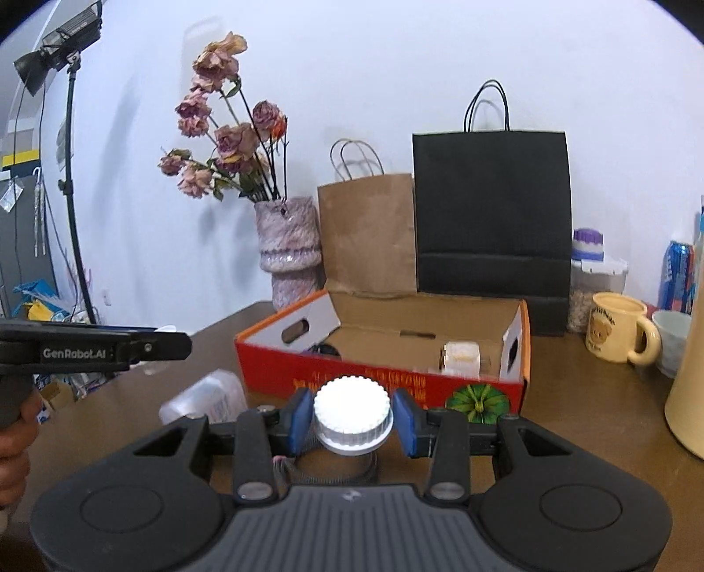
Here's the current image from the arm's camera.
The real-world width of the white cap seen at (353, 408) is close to 1.1 in.
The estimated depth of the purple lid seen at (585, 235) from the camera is 15.8 in.
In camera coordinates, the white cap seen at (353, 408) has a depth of 4.8 in.
